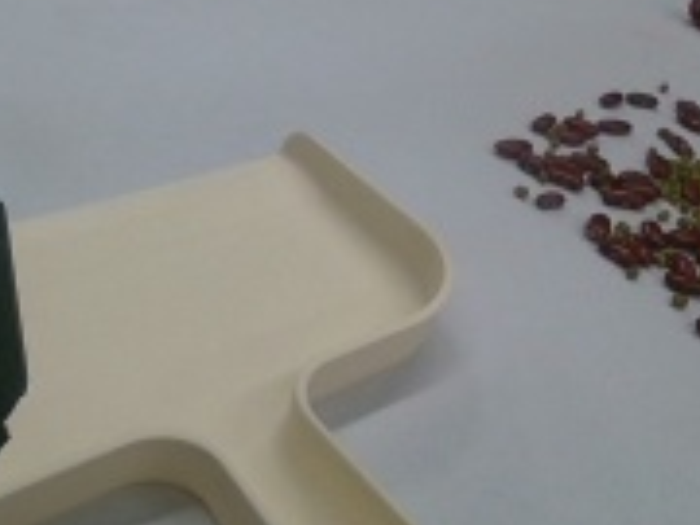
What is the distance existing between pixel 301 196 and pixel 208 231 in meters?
0.04

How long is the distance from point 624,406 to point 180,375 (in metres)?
0.12

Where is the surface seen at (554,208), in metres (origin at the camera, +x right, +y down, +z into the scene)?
(0.075, -0.020, 0.311)

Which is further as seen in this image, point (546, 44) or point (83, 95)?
point (546, 44)

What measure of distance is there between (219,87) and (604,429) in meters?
0.20

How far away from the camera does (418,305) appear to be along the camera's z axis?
243 millimetres

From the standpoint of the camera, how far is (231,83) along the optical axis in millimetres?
347

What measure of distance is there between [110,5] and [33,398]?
0.24m

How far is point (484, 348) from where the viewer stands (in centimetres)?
24.5

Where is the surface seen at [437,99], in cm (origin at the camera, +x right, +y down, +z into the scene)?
(3.8, -7.2, 36.8)

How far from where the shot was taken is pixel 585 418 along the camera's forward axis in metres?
0.23

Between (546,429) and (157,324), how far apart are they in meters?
0.11

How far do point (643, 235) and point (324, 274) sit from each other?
12.4 cm

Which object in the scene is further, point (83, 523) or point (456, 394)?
point (456, 394)

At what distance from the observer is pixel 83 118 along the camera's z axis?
1.002ft

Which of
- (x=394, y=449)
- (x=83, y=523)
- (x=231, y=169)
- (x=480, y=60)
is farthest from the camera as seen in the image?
(x=480, y=60)

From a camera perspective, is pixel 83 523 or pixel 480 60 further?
pixel 480 60

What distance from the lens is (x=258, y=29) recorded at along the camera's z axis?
1.290ft

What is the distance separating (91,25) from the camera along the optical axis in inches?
14.52

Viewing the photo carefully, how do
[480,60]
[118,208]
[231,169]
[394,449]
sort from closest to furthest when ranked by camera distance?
1. [394,449]
2. [118,208]
3. [231,169]
4. [480,60]

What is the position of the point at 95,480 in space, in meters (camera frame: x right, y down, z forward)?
(-0.052, 0.045, 0.175)

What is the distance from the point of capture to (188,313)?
0.765 feet

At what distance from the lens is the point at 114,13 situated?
38.3cm
